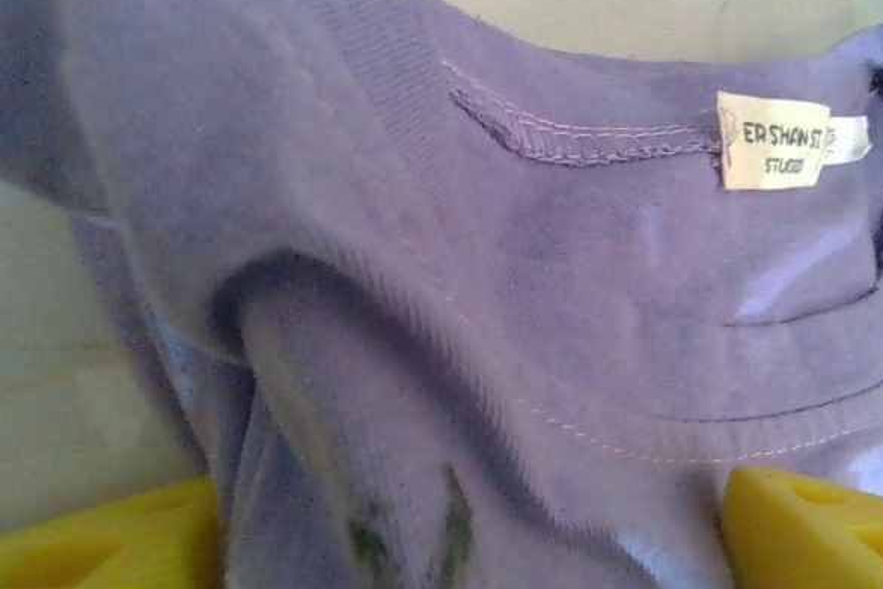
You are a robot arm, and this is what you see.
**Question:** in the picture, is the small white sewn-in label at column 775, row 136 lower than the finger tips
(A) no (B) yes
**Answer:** A

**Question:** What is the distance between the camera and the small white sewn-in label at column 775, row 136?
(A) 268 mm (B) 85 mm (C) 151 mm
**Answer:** C

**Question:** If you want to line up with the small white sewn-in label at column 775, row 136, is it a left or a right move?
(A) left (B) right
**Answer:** B

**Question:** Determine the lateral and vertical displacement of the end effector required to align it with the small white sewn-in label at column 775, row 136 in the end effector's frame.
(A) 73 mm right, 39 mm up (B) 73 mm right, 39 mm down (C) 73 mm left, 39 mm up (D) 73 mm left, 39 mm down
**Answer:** A

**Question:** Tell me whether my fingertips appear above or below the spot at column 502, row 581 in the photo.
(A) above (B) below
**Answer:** A

